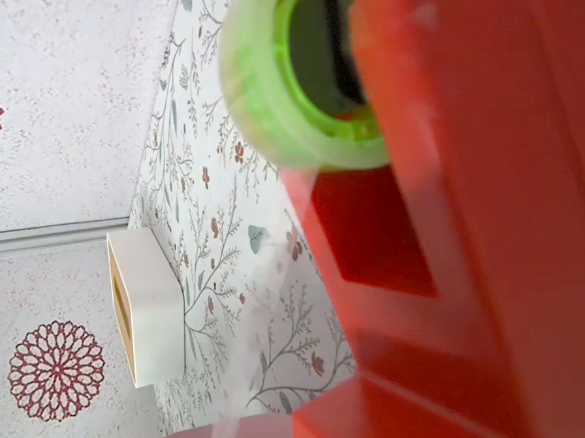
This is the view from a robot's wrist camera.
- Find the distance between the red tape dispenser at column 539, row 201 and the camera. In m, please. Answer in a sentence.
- It's roughly 0.081 metres from the lens.
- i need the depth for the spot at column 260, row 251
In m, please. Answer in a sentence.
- It's roughly 0.281 metres from the lens.
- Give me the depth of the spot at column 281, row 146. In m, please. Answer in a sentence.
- I'd say 0.087 metres.
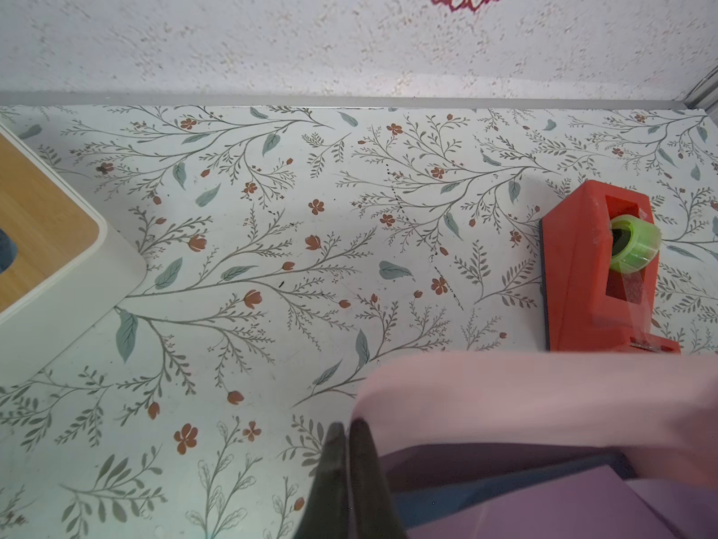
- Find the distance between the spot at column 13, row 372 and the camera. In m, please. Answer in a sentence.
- It's roughly 0.203 metres from the lens.
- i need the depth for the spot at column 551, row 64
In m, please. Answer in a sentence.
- It's roughly 0.409 metres from the lens.
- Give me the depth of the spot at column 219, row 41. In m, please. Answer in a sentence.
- I'd say 0.332 metres.
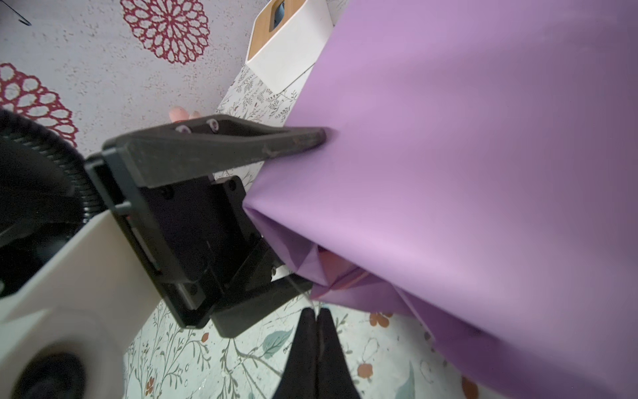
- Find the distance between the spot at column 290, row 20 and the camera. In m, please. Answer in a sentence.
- It's roughly 0.278 metres from the lens.
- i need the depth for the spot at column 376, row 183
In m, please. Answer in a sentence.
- It's roughly 0.077 metres from the lens.
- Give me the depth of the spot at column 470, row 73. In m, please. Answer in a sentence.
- I'd say 0.072 metres.
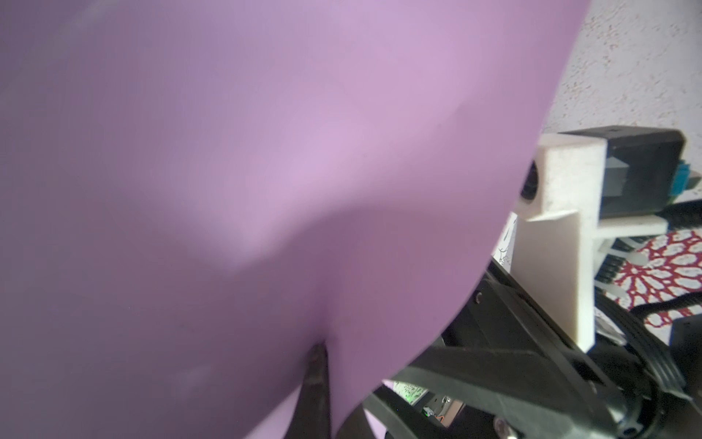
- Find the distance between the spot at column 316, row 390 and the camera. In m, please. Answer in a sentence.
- It's roughly 0.069 metres from the lens.
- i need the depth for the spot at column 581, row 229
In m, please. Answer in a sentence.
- It's roughly 0.085 metres from the lens.
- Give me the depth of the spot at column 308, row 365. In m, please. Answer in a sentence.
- I'd say 0.081 metres.
